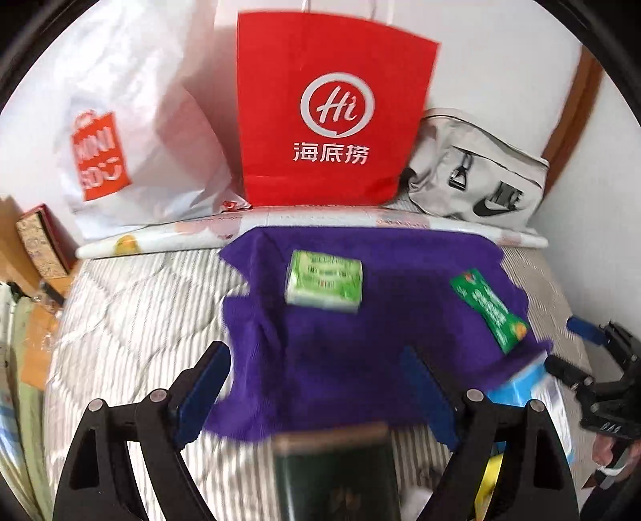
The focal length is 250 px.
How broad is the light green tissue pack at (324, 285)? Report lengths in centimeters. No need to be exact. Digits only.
8
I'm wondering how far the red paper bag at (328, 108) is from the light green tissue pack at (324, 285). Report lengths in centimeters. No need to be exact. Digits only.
20
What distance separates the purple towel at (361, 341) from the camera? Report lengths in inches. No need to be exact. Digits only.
9
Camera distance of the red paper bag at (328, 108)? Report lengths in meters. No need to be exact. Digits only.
0.23
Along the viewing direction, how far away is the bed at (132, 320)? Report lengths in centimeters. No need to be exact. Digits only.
22
